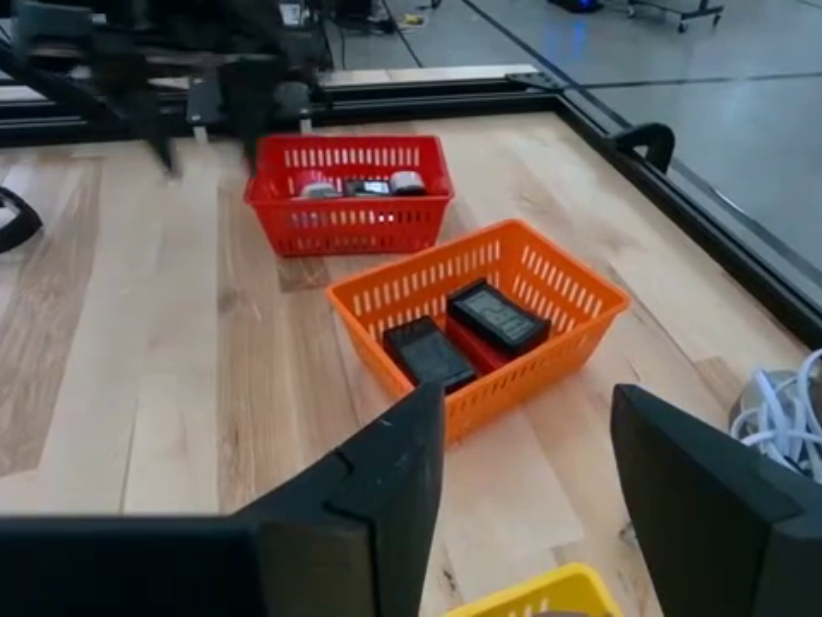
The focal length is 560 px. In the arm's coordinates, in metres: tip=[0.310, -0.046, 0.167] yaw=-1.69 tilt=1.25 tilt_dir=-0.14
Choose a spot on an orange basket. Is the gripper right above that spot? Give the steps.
Orange basket: pixel (538, 273)
Going straight down, the gripper lands: below the picture
Offset right in the picture ~ 0.041 m
Offset up in the picture ~ 0.252 m
Picture right, in the arm's axes = (cos(yaw), sin(yaw)) = (cos(-1.69), sin(-1.69)) = (-0.119, -0.993)
Picture up, in the arm's axes = (-sin(yaw), cos(yaw)) = (0.993, -0.119)
Move = offset right * picture right + offset up * picture up = 0.041 * (-0.119, -0.993) + 0.252 * (0.993, -0.119) = (0.245, -0.071) m
New position = tip + move = (0.310, -0.046) + (0.245, -0.071) = (0.555, -0.117) m
Distance to move = sqrt(0.245**2 + (-0.071)**2) = 0.255 m
Lined up (within 0.02 m)? 0.255 >= 0.02, so no
